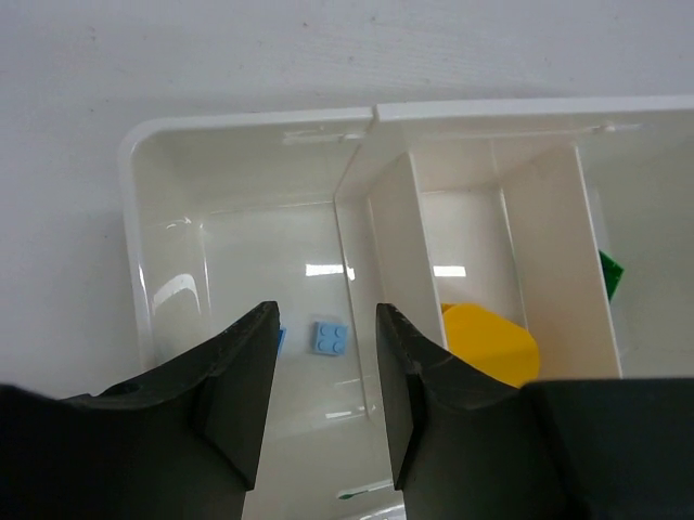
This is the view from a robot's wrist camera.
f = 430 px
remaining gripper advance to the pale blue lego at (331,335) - 31 mm
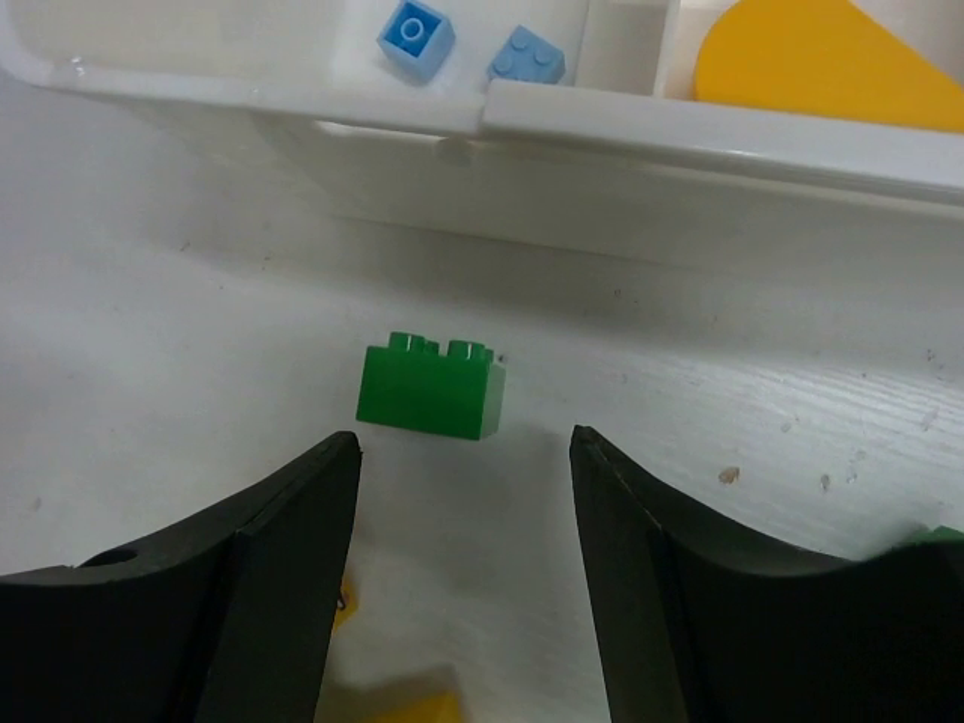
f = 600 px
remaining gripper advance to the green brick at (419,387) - 8 mm
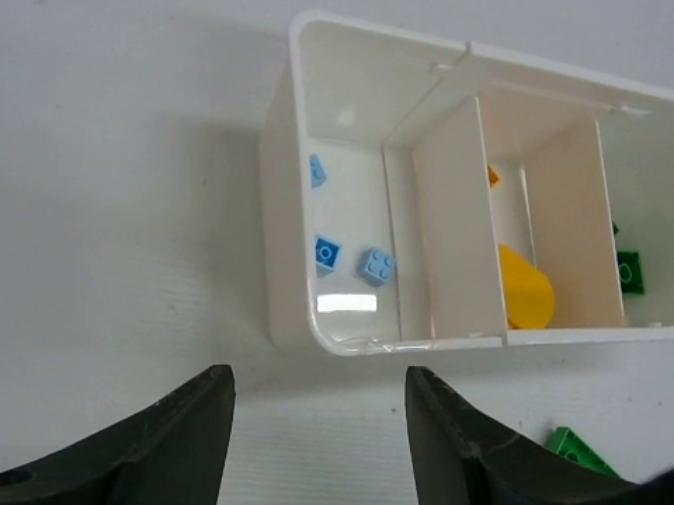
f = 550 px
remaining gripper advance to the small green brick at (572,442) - 79 mm
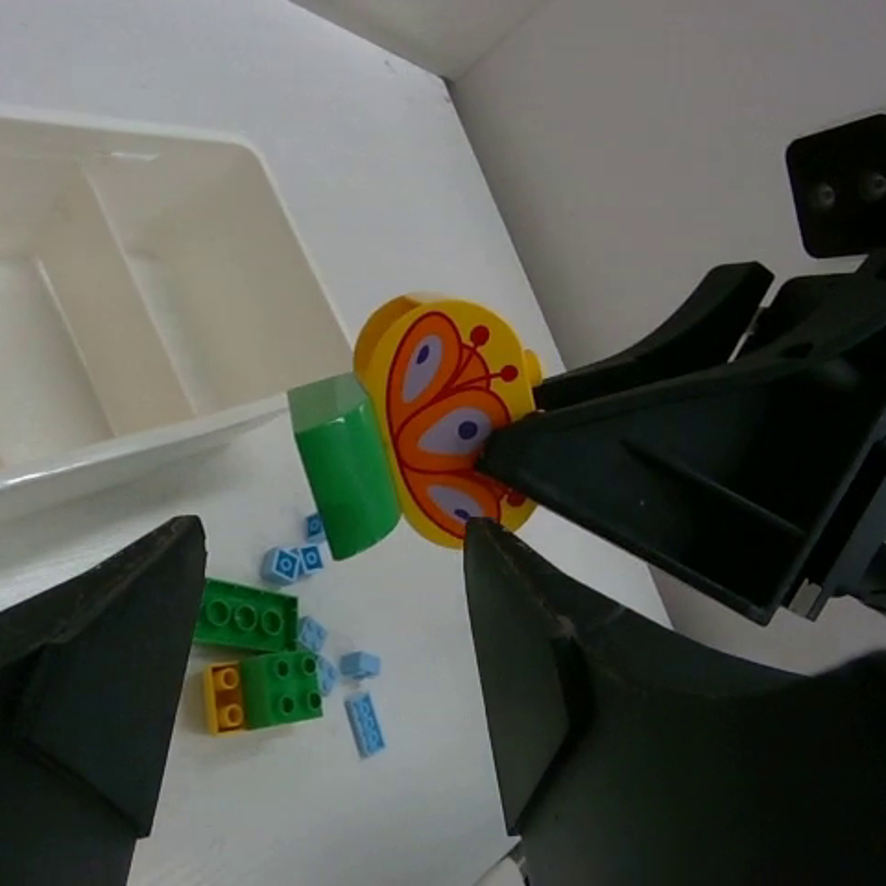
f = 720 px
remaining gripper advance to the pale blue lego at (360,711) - 59 mm
